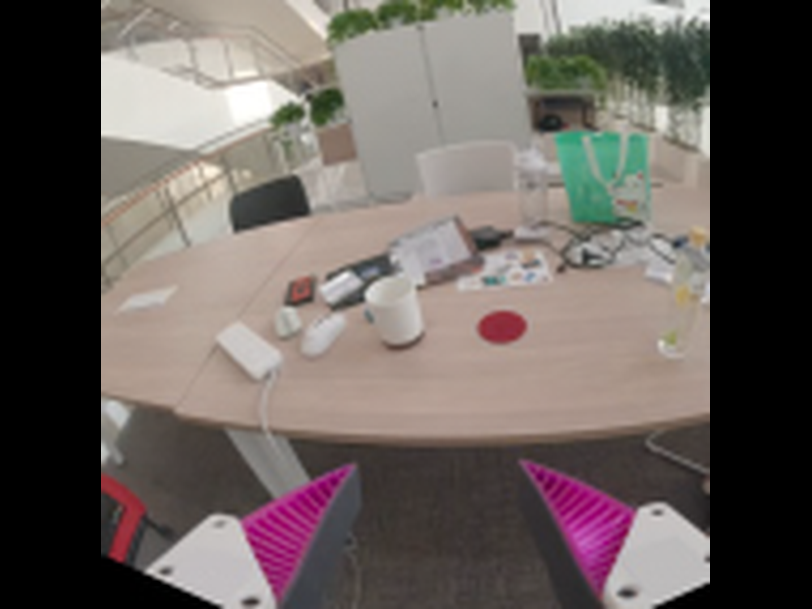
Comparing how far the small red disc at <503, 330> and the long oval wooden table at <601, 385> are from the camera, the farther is the small red disc.
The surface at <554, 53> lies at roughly 4.73 m from the camera.
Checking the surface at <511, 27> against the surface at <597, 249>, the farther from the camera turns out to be the surface at <511, 27>.
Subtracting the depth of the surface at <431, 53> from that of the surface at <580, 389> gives -2.11 m.
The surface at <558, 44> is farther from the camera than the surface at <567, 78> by 1.89 m.
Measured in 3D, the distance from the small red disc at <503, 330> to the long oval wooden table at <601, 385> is 0.22 m.
